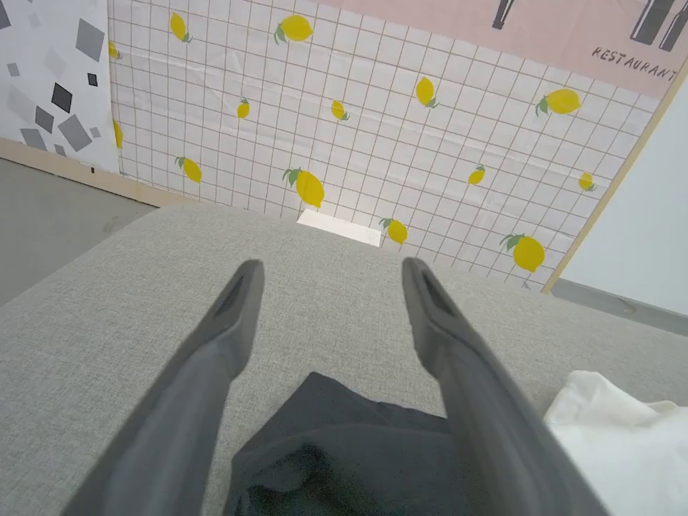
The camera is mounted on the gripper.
(1) For this photo, is the point at (385,188) or the point at (84,437) closer to the camera?
a. the point at (385,188)
b. the point at (84,437)
Solution: b.
(2) Work out how far the point at (84,140) is from the camera's viewpoint.
a. 149.0cm
b. 63.4cm
c. 97.2cm
Solution: c.
(3) distance from camera to the point at (276,393)?
a. 23.6cm
b. 48.1cm
c. 97.7cm
Solution: a.
